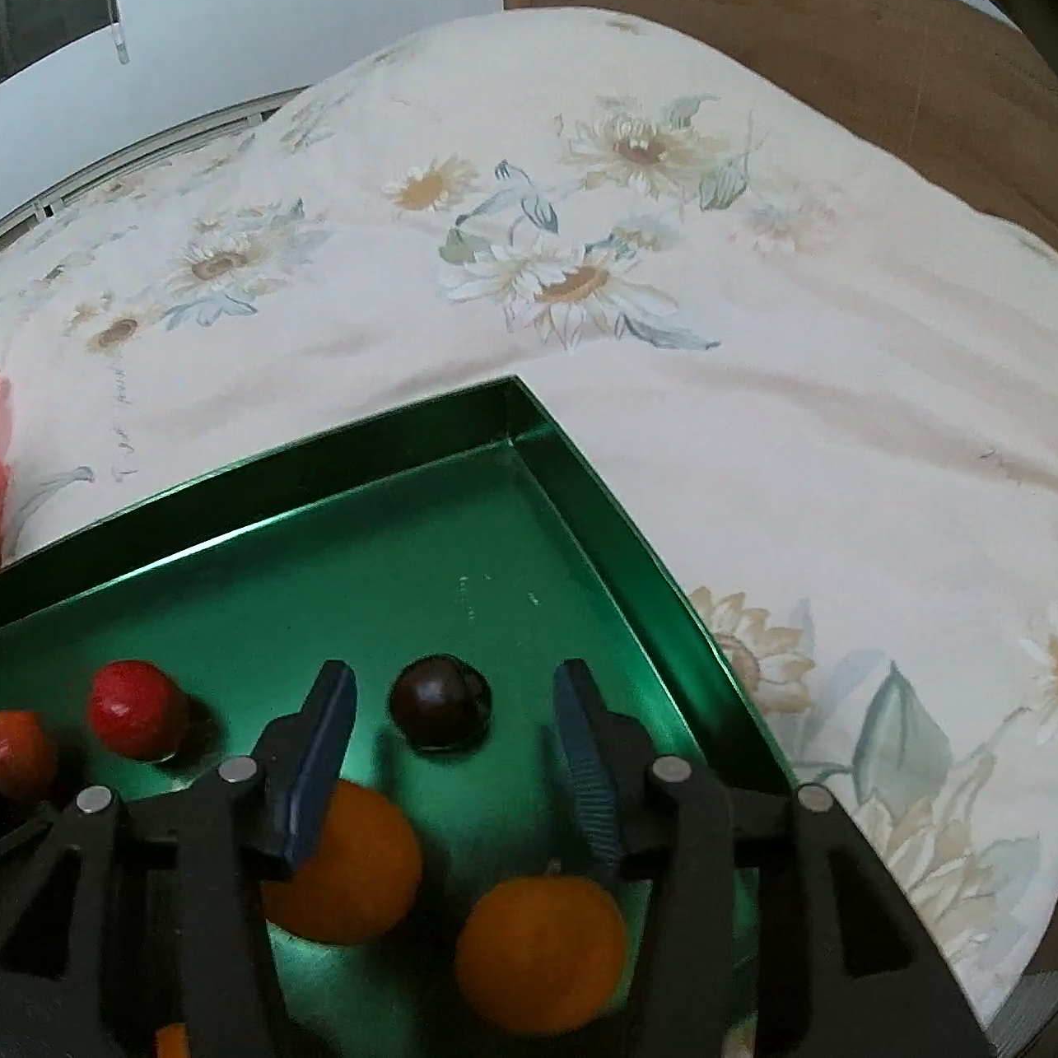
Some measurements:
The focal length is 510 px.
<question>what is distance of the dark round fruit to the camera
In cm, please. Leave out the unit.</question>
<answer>12.6</answer>
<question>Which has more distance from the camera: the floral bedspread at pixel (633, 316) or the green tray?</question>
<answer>floral bedspread</answer>
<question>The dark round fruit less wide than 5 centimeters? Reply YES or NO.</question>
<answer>YES</answer>
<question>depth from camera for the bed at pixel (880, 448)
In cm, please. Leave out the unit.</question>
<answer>17.3</answer>
